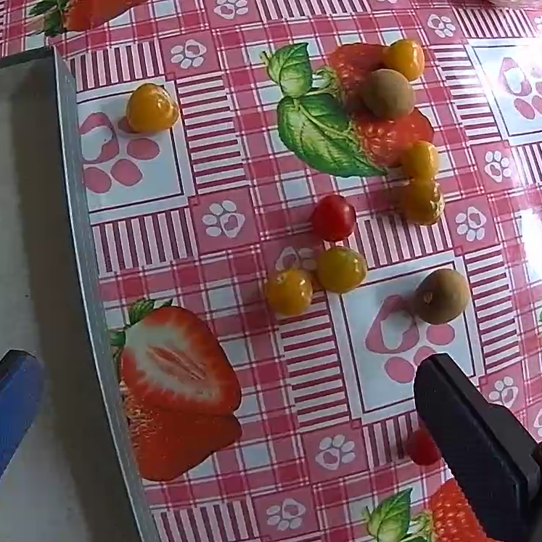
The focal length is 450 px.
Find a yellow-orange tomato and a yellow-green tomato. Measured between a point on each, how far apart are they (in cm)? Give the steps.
Yellow-orange tomato: at (150, 111), depth ≈ 20.4 cm
Yellow-green tomato: at (339, 265), depth ≈ 19.3 cm
Difference across the image ≈ 11.2 cm
Depth difference = 20.4 - 19.3 = 1.1 cm
Distance = √(difference across the image² + depth difference²) = √(11.2² + 1.1²) = 11.3 cm
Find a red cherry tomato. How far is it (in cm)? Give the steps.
Position in the image: (331, 219)
Opposite edges: (328, 241), (338, 194)
Size in the image = √((338 - 328)² + (241 - 194)²) = 48 px
Physical size ≈ 2.2 cm
Depth = focal length · physical size / size in the image = 450 · 2.2 / 48 = 20.6 cm
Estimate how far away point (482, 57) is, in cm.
23.3
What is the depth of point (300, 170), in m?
0.218
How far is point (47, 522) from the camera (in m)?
0.180
